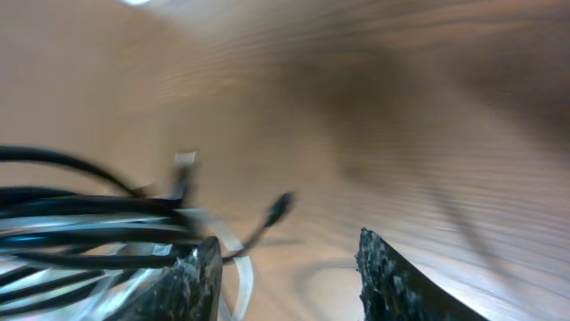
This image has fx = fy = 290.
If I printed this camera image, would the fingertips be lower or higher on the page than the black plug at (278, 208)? lower
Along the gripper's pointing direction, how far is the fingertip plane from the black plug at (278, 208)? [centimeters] 18.7 cm
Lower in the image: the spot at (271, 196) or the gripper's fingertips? the gripper's fingertips
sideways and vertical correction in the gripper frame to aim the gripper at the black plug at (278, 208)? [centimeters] 0.6 cm left, 10.4 cm down
